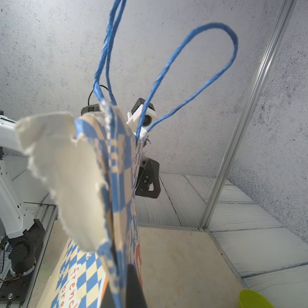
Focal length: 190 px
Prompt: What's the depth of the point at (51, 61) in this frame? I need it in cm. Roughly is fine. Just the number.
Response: 60

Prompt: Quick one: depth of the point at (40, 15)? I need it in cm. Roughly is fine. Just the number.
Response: 55

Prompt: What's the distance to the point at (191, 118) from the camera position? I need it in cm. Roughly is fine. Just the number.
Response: 80

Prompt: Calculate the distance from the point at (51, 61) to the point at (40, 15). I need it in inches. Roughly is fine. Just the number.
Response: 5

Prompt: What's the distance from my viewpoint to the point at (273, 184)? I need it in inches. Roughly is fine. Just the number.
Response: 29

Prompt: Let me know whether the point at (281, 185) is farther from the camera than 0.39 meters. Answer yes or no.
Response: Yes

